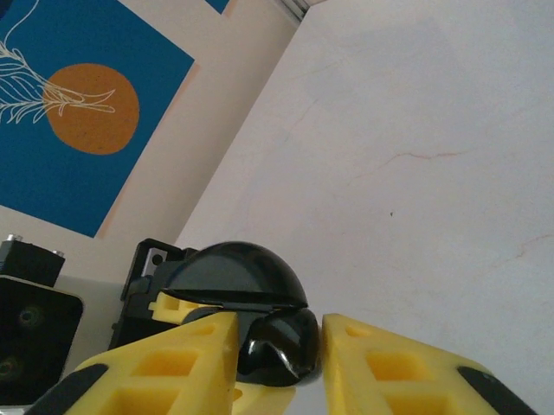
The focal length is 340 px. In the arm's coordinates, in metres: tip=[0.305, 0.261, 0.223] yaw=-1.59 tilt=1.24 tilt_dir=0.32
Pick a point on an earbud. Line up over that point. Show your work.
Earbud: at (281, 347)
Spot straight below the gripper: (280, 329)
Offset right in the picture ≈ 0.000 m
Offset up in the picture ≈ -0.004 m
Picture right, in the arm's axes = (cos(yaw), sin(yaw)) = (cos(-1.59), sin(-1.59)) = (-0.019, -1.000)
Picture up, in the arm's axes = (-sin(yaw), cos(yaw)) = (1.000, -0.019)
Move = offset right * picture right + offset up * picture up = 0.000 * (-0.019, -1.000) + (-0.004) * (1.000, -0.019) = (-0.004, 0.000) m
Target = tip + move = (0.305, 0.261) + (-0.004, 0.000) = (0.301, 0.261) m
Distance to move = sqrt((-0.004)^2 + 0.000^2) = 0.004 m
Lined up before the move (within 0.02 m)? 0.004 < 0.02, so yes
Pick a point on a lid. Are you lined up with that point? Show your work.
Lid: at (235, 272)
Spot straight below the gripper: (280, 329)
Offset right in the picture ≈ -0.002 m
Offset up in the picture ≈ 0.013 m
Picture right, in the arm's axes = (cos(yaw), sin(yaw)) = (cos(-1.59), sin(-1.59)) = (-0.019, -1.000)
Picture up, in the arm's axes = (-sin(yaw), cos(yaw)) = (1.000, -0.019)
Move = offset right * picture right + offset up * picture up = -0.002 * (-0.019, -1.000) + 0.013 * (1.000, -0.019) = (0.013, 0.002) m
Target = tip + move = (0.305, 0.261) + (0.013, 0.002) = (0.318, 0.263) m
Distance to move = sqrt(0.013^2 + 0.002^2) = 0.013 m
Lined up (within 0.02 m)? 0.013 < 0.02, so yes
